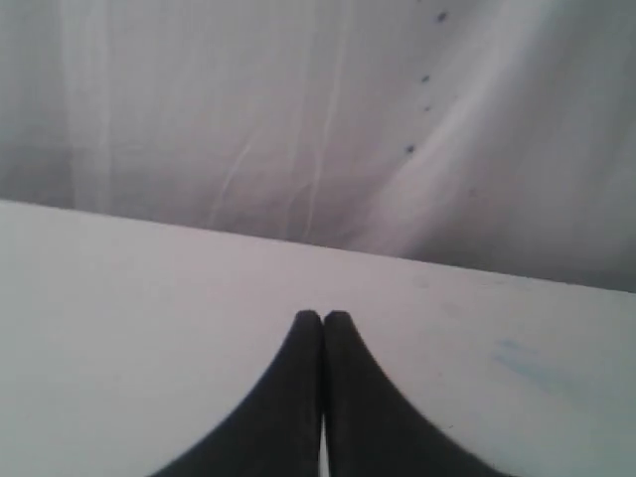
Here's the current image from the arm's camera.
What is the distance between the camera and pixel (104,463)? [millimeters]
369

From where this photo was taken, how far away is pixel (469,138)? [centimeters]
69.0

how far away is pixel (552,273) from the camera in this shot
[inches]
32.0

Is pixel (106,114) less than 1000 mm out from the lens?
yes

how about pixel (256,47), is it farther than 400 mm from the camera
yes

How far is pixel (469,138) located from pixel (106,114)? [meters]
0.507

